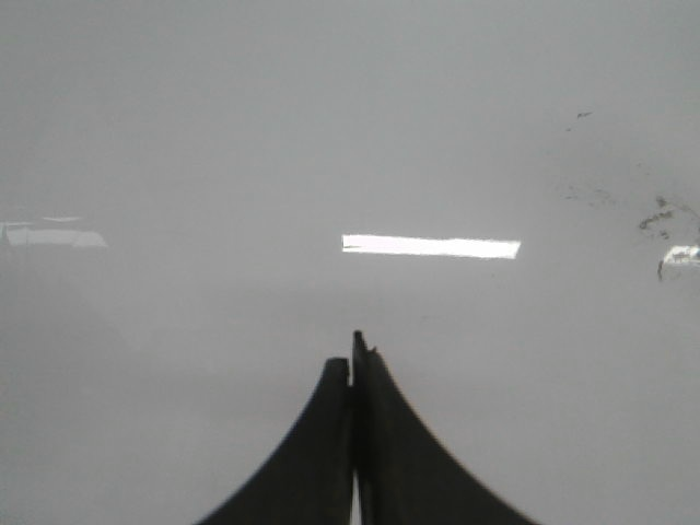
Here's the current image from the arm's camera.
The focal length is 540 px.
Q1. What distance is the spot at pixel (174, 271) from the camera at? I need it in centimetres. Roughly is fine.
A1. 39

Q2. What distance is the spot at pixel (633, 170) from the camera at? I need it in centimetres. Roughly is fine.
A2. 37

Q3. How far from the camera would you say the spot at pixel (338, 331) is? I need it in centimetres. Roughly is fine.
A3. 38

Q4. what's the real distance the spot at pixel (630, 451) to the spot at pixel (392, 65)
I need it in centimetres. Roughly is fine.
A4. 31

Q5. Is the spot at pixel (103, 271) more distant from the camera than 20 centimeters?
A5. yep

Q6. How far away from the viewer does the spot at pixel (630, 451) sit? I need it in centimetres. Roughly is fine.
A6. 37

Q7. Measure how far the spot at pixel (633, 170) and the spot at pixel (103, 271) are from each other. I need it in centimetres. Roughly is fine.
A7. 38

